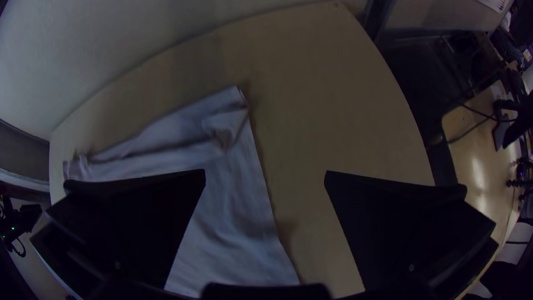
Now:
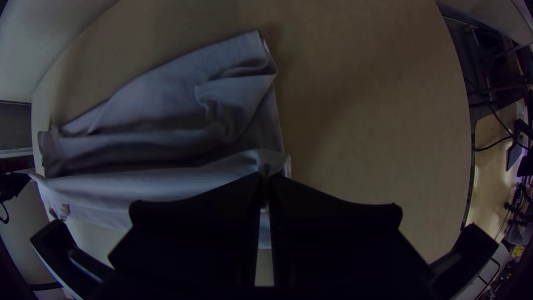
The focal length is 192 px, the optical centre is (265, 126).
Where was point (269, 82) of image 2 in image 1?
[245, 113]
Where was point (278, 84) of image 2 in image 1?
[251, 114]
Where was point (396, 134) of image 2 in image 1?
[336, 132]
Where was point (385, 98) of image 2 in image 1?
[322, 111]
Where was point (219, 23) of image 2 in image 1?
[214, 82]
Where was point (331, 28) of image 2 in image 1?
[281, 75]
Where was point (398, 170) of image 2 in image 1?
[345, 157]
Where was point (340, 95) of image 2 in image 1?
[290, 115]
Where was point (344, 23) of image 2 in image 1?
[290, 70]
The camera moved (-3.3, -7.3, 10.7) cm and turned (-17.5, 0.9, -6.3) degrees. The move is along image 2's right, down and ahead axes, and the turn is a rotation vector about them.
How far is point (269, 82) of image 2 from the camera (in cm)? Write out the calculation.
Same point in image 1: (245, 113)
Lens distortion: small
Without the rotation = (245, 113) rotated by (17.5, -0.9, 6.3) degrees = (245, 48)
Shift in y = 48 - 82 = -34 px
Pixels from centre = 48 - 126 = -78 px
Depth = (focal length × move down - pixels from centre × move ahead) / shift = (192 × (-7.3) - (-78) × 10.7) / (-34) = (-1401.6 - (-834.6)) / (-34) = -567 / (-34) = 16.7 cm
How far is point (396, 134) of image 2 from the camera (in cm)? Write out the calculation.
Same point in image 1: (336, 132)
Lens distortion: too large to triangulate
Depth by eye ≈ 17.2 cm
